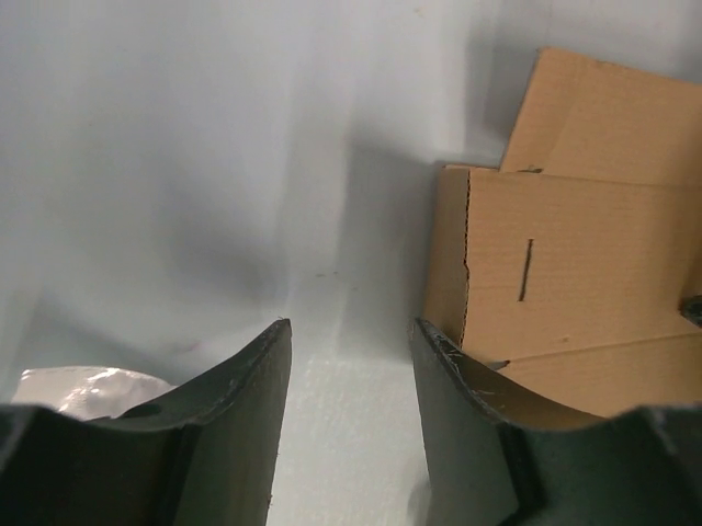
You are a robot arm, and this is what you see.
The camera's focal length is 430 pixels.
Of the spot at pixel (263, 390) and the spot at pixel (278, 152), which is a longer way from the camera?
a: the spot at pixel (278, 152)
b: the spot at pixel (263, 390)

a

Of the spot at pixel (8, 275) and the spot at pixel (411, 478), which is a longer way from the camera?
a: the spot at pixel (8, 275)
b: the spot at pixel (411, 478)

b

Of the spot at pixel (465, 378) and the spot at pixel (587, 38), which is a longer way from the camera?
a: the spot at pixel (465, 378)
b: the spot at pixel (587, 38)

b

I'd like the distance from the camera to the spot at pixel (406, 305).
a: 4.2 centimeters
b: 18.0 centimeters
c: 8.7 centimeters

b

